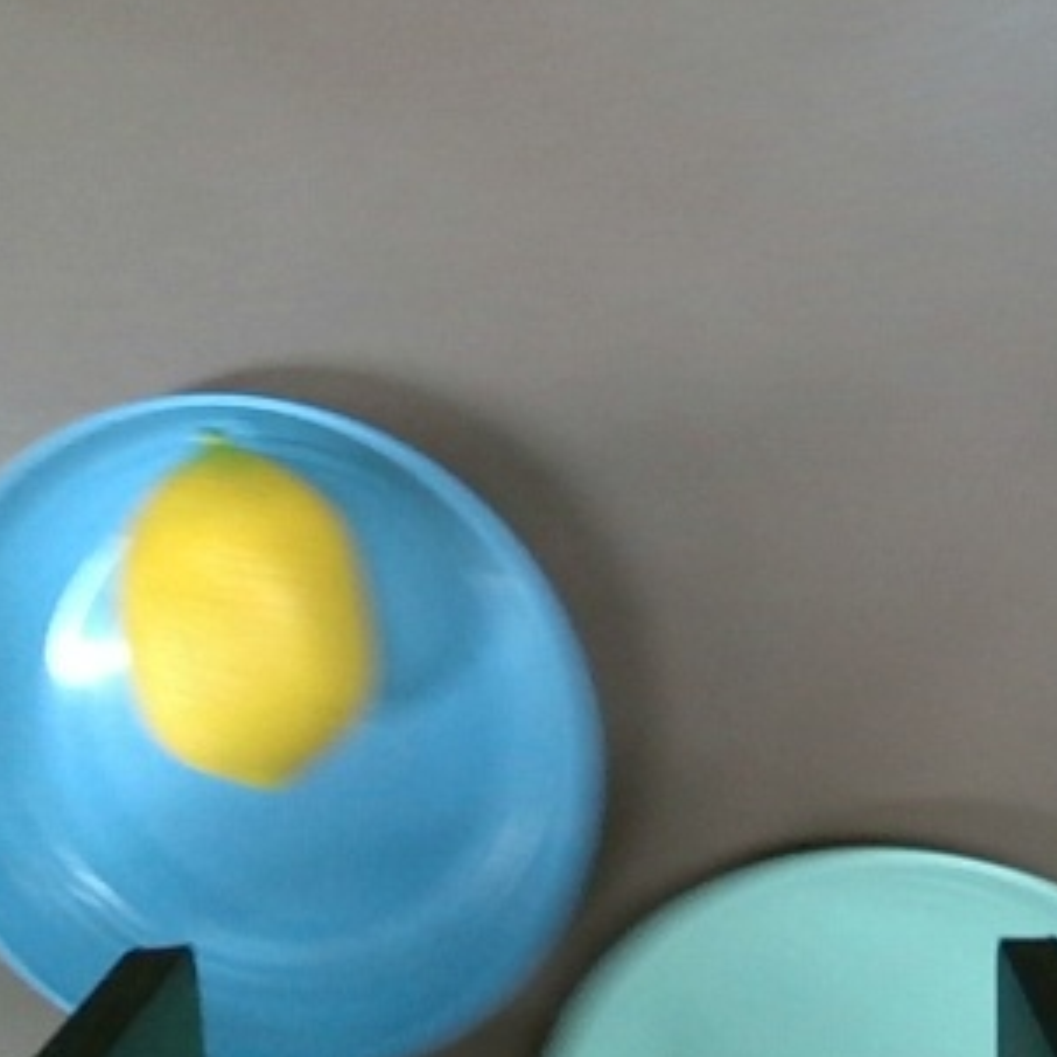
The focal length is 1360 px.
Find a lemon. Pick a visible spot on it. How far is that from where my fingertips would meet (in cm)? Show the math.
Where the fingertips would meet: pixel (602, 960), depth ≈ 16.4 cm
Lemon: pixel (246, 614), depth ≈ 32.0 cm
Ahead = object depth - fingertip depth = 32.0 - 16.4 = 15.6 cm
Right of the fingertips ≈ -9.4 cm
Down from the fingertips ≈ -2.5 cm
Straight-line distance = √(ahead² + right² + down²) = √(15.6² + (-9.4)² + (-2.5)²) = 18.4 cm
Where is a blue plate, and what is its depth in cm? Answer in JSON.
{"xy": [442, 922], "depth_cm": 38.2}
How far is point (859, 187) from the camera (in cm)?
35.0
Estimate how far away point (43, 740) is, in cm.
38.8
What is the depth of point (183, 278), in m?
0.371
